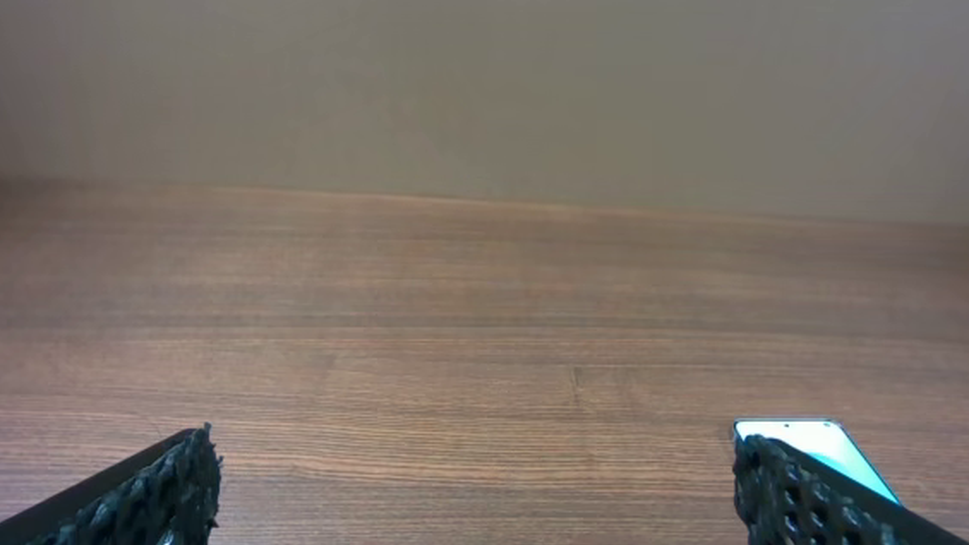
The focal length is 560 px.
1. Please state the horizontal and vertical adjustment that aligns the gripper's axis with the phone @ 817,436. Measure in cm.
20.1 centimetres to the right, then 16.9 centimetres down
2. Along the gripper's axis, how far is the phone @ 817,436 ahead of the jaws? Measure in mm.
186 millimetres
